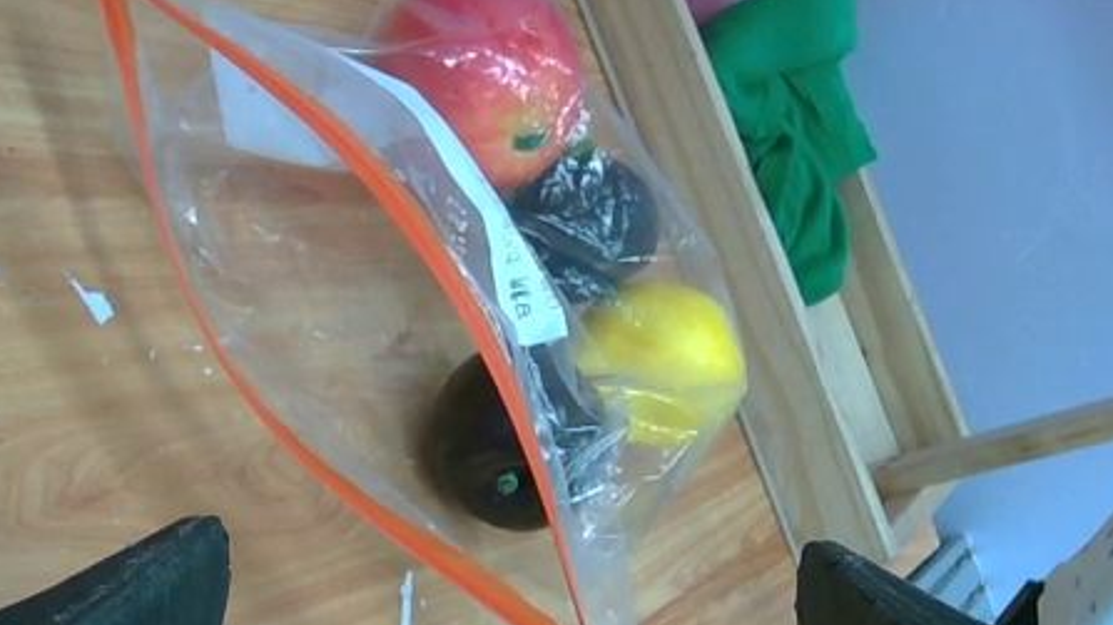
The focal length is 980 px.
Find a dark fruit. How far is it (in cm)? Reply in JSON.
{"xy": [588, 215], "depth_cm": 37.8}
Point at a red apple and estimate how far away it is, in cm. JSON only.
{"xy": [479, 38], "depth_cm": 33.5}
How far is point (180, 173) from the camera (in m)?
0.31
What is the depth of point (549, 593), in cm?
38.2
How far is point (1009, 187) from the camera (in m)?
0.74
